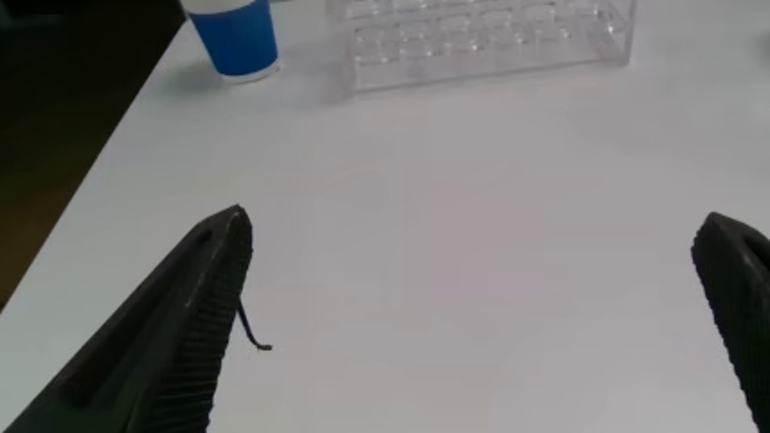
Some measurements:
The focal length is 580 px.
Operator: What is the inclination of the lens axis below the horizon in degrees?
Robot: about 41 deg
